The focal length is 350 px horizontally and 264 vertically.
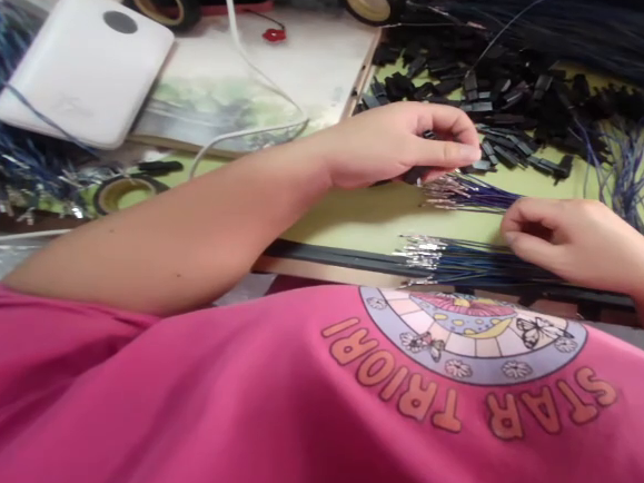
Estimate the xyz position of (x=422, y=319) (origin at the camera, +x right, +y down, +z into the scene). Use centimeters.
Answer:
(5.4, 5.6, 18.6)

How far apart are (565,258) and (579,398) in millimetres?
105

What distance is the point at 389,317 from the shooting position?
18.6 centimetres

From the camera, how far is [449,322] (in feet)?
0.606

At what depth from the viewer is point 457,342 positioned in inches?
6.95

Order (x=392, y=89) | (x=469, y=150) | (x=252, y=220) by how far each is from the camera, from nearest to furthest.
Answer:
(x=469, y=150)
(x=252, y=220)
(x=392, y=89)

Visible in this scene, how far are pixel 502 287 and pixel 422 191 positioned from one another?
133 mm

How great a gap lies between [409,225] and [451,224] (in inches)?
1.49

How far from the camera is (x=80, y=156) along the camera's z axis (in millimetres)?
358

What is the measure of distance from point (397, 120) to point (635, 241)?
0.181 metres

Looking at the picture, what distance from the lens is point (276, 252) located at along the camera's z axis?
322mm

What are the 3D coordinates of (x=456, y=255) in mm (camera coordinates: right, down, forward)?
(114, 17, 282)

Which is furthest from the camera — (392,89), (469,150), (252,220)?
(392,89)

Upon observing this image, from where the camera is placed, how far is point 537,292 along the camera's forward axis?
0.889ft

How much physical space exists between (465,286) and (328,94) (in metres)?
0.251

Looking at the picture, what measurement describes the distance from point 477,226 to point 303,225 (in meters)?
0.154

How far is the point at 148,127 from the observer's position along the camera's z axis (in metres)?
0.332

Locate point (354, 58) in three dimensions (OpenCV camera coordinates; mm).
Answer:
(28, -223, 309)

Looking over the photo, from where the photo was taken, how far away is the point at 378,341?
174mm

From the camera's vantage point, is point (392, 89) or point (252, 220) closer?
point (252, 220)

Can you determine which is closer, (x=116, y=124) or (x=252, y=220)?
(x=252, y=220)

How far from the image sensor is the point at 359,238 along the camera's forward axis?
0.304m
